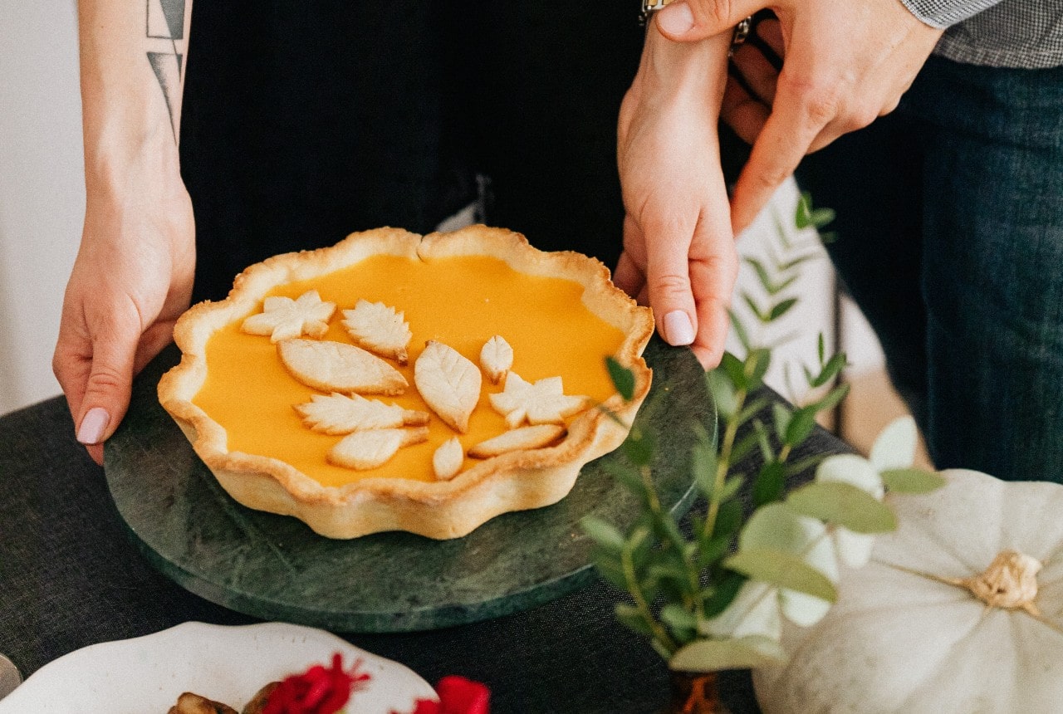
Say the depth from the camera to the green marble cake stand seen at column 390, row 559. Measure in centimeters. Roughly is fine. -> I'd estimate 70 centimeters.
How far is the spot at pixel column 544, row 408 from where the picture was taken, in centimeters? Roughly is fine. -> 75 centimeters, roughly.
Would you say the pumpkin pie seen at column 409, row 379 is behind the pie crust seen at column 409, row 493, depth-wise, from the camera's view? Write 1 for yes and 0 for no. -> 1
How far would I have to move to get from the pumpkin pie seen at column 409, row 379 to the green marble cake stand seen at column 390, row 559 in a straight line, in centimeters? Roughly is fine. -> That's roughly 12 centimeters.
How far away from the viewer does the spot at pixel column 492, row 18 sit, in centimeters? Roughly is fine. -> Its depth is about 109 centimeters.
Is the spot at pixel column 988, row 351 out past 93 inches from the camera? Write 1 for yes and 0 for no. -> 0
